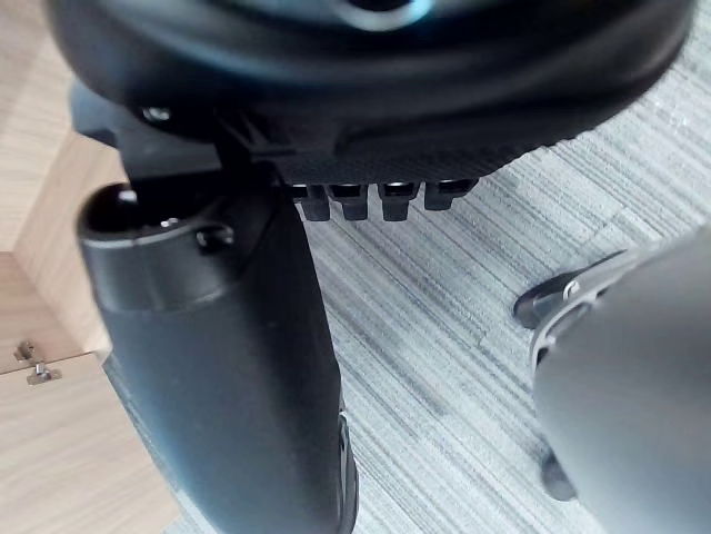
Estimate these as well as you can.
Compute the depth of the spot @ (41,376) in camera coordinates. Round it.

0.67 m

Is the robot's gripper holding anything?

No object can be seen in the robot's grip.

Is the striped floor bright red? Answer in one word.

No.

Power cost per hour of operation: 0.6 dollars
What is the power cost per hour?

The power cost is 0.6 dollars per hour of operation.

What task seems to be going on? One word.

Unclear.

